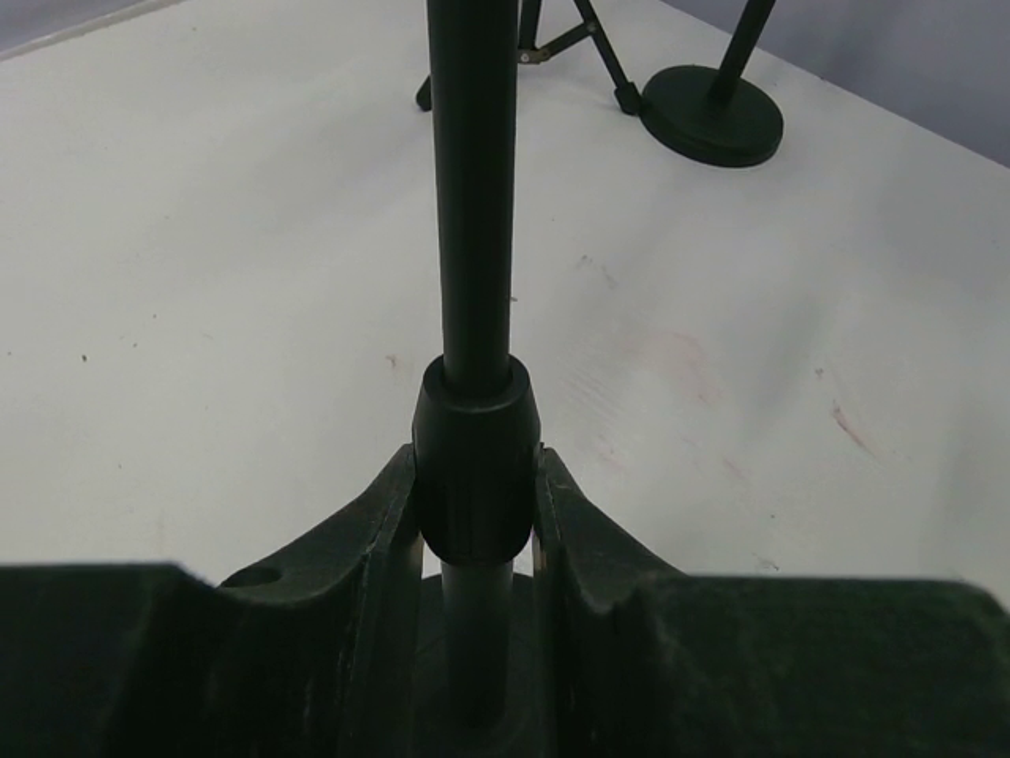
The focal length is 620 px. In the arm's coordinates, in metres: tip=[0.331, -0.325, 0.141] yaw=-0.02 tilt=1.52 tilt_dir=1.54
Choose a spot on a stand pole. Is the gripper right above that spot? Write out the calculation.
Stand pole: at (475, 190)
Spot straight below the gripper: (482, 464)
Offset right in the image ≈ -0.008 m
Offset up in the image ≈ -0.003 m
Image right, in the arm's axes = (cos(yaw), sin(yaw)) = (cos(-0.02), sin(-0.02)) = (1.000, -0.020)
Image up, in the arm's axes = (-sin(yaw), cos(yaw)) = (0.020, 1.000)
Move = offset right × image right + offset up × image up = -0.008 × (1.000, -0.020) + (-0.003) × (0.020, 1.000) = (-0.008, -0.003) m
Goal = tip + move = (0.331, -0.325) + (-0.008, -0.003) = (0.323, -0.328) m
Length of the move = √((-0.008)² + (-0.003)²) = 0.009 m
Lined up (within 0.02 m)? 0.009 < 0.02, so yes
